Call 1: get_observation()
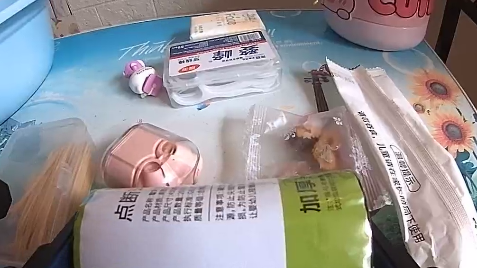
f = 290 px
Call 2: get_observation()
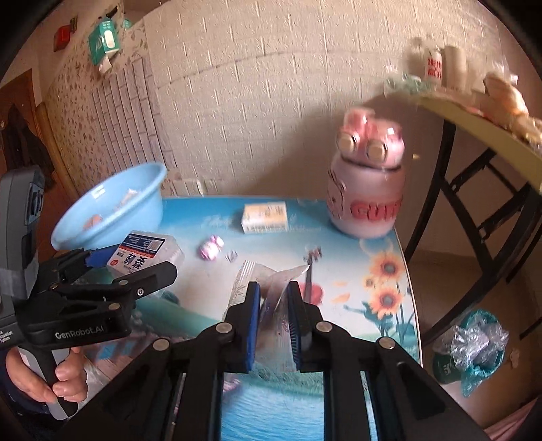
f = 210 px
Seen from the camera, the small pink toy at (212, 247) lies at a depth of 25.9 cm.
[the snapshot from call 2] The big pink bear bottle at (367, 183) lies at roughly 21.0 cm from the camera.
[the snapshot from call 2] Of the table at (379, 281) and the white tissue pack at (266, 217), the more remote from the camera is the white tissue pack.
